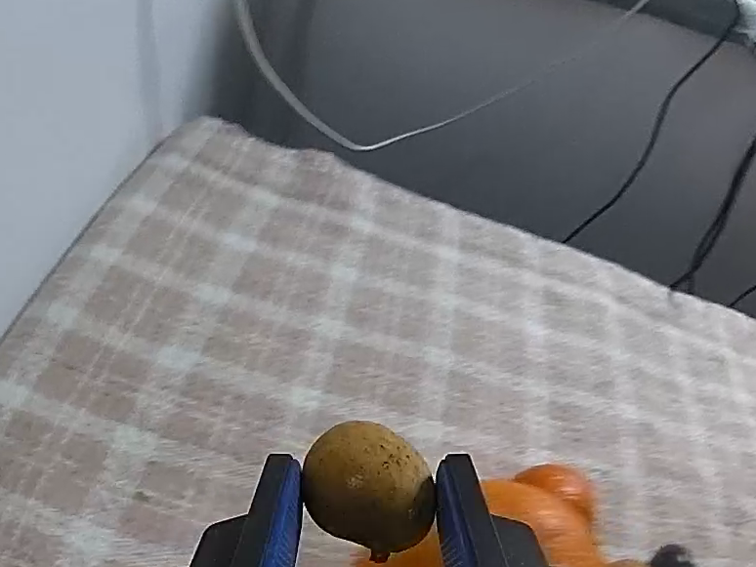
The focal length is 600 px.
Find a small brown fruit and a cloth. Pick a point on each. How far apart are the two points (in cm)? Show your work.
Small brown fruit: pixel (369, 487), depth: about 11.2 cm
Cloth: pixel (206, 334), depth: about 23.0 cm
Difference across the image: about 6.9 cm
Depth difference = 23.0 - 11.2 = 11.8 cm
Distance = sqrt(difference across the image^2 + depth difference^2) = sqrt(6.9^2 + 11.8^2) = 13.7 cm
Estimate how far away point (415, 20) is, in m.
0.418
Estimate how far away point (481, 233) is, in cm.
33.7
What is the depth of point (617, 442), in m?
0.254
